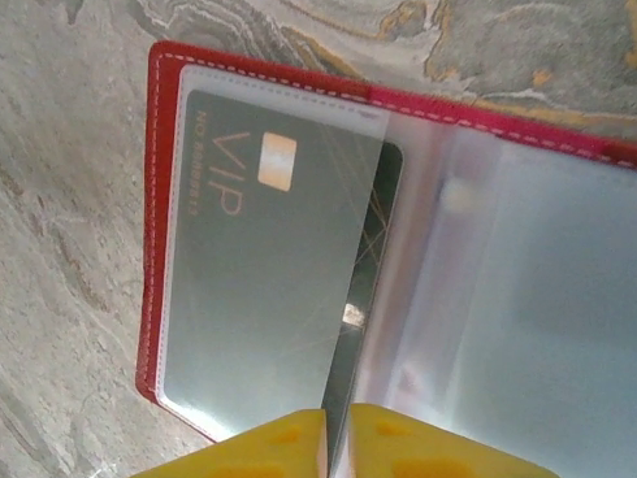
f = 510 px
**Question:** 20 centimetres — is the spot at (443, 92) closer than that to the camera? True or false?
**Answer:** True.

**Question:** Please estimate how far the spot at (212, 8) lies from the spot at (549, 21). Answer in cm.
**Answer:** 7.5 centimetres.

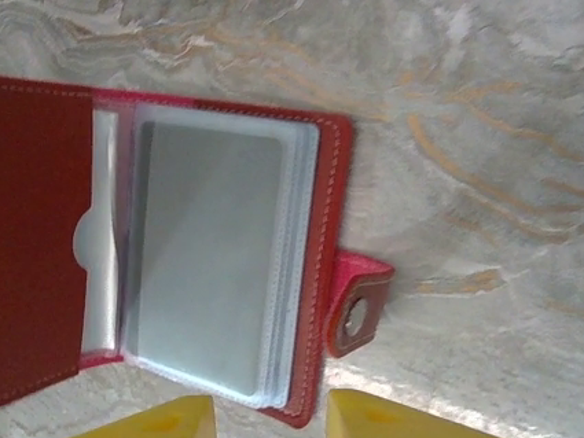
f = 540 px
**Question:** 30 centimetres — is the spot at (95, 331) closer than that to the camera? True or false?
**Answer:** True.

**Question:** Please estimate how far the spot at (315, 24) lies from the spot at (312, 110). Answer in cm.
**Answer:** 2.6 centimetres.

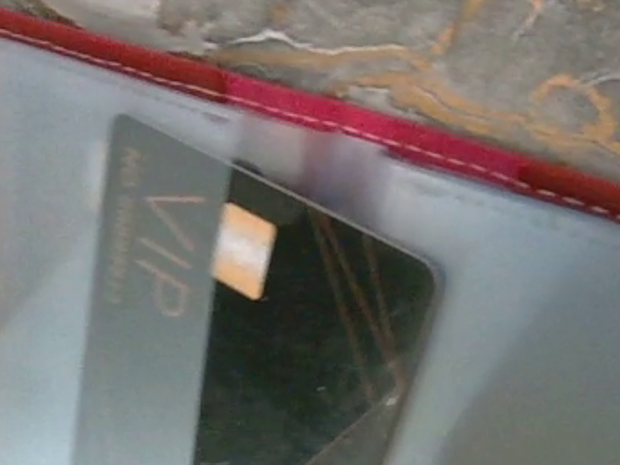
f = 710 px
**Question:** 20 centimetres — is the spot at (188, 319) closer than that to the camera? True or false?
**Answer:** True.

**Question:** Please estimate how far the spot at (546, 91) lies from the spot at (188, 319). Answer in cm.
**Answer:** 6.4 centimetres.

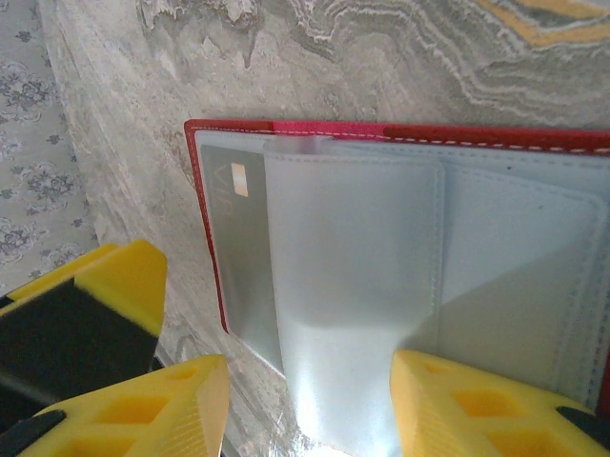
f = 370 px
**Question:** 10 centimetres — is the spot at (181, 332) closer than that to the camera? True or false?
**Answer:** False.

**Question:** Please estimate how far the spot at (58, 233) lies from the spot at (459, 194). Answer in cm.
**Answer:** 56.5 centimetres.

